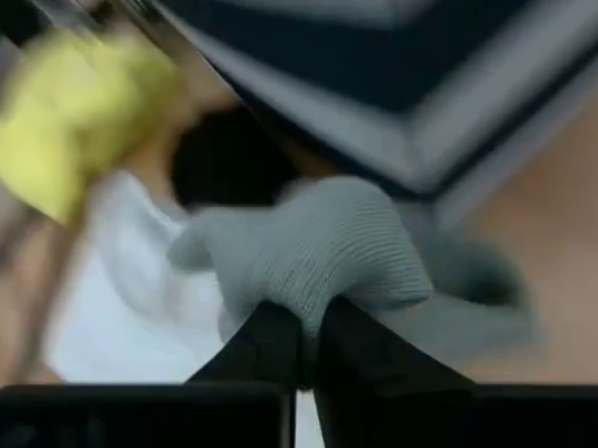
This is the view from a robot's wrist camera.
Relative to pixel (170, 388), pixel (167, 345) is further back by 25 centimeters.
Checking pixel (128, 16) against pixel (553, 252), the one with less depth is pixel (553, 252).
Pixel (164, 55) sits 52 centimeters from the camera.
Looking at pixel (335, 13) and pixel (575, 345), the camera sits closer to pixel (335, 13).
Going straight from pixel (164, 55) to pixel (335, 13) covers 43 centimeters.
Measured point to point, pixel (553, 252) and pixel (575, 345) are 6 centimeters apart.
